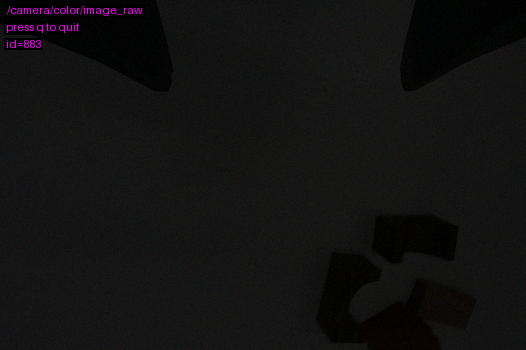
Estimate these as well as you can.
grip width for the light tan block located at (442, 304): 1.2 inches
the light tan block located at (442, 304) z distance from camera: 12.7 inches
